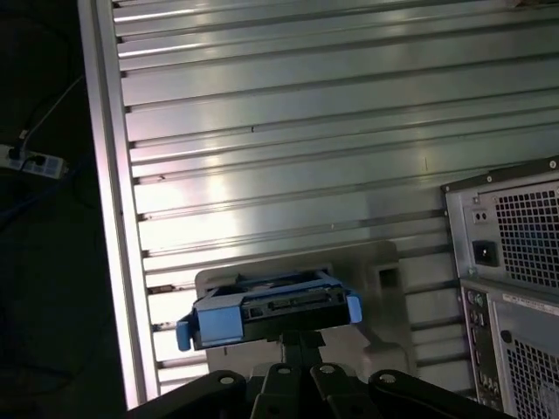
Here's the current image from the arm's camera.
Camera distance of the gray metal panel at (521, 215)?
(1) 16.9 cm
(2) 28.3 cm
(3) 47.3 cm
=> (2) 28.3 cm
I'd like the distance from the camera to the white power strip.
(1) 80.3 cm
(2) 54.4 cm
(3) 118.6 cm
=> (3) 118.6 cm
